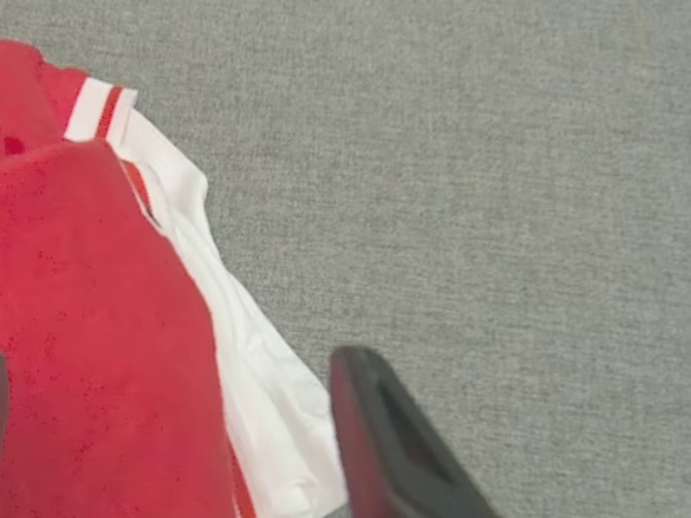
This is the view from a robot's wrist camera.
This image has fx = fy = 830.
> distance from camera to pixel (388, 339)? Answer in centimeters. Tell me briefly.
From the viewpoint of this photo, pixel (388, 339) is 22.6 centimeters away.
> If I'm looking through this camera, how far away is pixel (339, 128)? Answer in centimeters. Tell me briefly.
From the lens, pixel (339, 128) is about 25.2 centimeters away.
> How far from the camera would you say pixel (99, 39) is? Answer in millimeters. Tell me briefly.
The camera is separated from pixel (99, 39) by 255 millimeters.
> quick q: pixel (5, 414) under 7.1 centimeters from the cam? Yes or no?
no
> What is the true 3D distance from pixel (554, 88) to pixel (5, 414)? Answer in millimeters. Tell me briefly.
distance from pixel (554, 88) to pixel (5, 414) is roughly 217 millimeters
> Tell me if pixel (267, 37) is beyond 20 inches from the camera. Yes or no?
no
